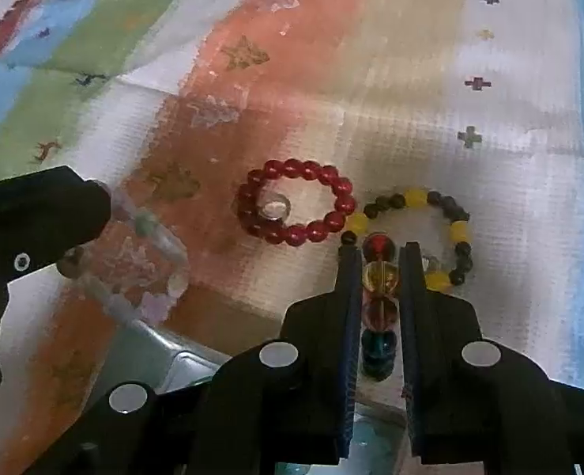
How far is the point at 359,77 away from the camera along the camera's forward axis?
1.153ft

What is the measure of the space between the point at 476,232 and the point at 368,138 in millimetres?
99

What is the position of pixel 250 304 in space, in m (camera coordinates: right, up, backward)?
(-0.025, -0.040, -0.288)

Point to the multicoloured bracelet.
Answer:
(378, 302)

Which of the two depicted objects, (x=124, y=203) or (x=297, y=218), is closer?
(x=124, y=203)

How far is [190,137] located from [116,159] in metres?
0.06

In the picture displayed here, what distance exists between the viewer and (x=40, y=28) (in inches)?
18.35

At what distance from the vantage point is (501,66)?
0.33 m

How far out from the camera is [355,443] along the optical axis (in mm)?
239

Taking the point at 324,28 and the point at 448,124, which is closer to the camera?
the point at 448,124

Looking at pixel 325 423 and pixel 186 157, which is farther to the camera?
pixel 186 157

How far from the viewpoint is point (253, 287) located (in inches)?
11.50

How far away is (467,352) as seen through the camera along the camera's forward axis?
0.08 metres

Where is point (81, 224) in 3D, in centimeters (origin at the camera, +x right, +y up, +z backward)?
(-6.1, 0.1, -13.1)

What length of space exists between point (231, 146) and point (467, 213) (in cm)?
16.8

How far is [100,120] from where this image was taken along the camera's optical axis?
1.225 feet

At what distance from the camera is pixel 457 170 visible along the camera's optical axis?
30.1 centimetres

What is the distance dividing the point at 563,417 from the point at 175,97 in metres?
0.36
